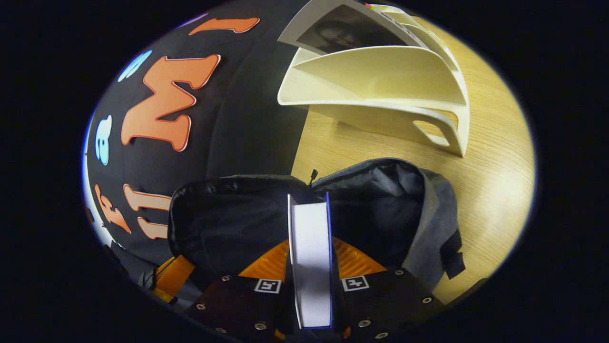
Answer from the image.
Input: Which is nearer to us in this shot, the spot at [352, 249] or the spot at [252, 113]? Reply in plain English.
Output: That's the spot at [352, 249].
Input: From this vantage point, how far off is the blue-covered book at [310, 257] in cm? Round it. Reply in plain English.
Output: Somewhere near 11 cm.
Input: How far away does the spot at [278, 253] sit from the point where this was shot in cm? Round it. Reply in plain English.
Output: Somewhere near 11 cm.
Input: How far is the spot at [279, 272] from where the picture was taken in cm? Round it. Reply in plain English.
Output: About 8 cm.
